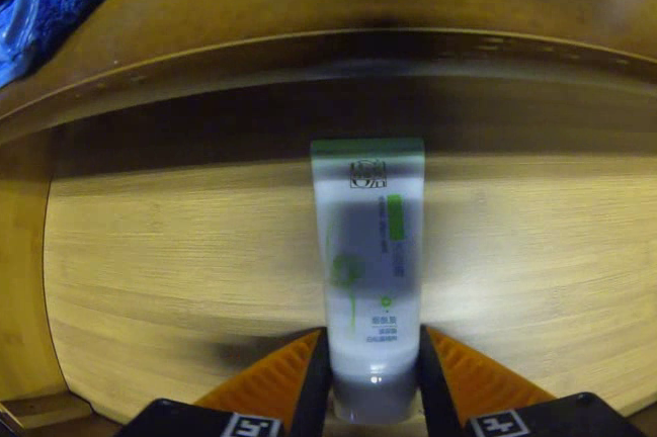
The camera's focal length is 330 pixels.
(1) Tell me if the white tube at <368, 259> is wider than 6.7 cm. True or false?
Solution: false
(2) i need the depth for the white tube at <368, 259>
Solution: 10.3 cm from the camera.
(3) Quick one: depth of the drawer at <143, 271>?
Solution: It's 12.2 cm away.
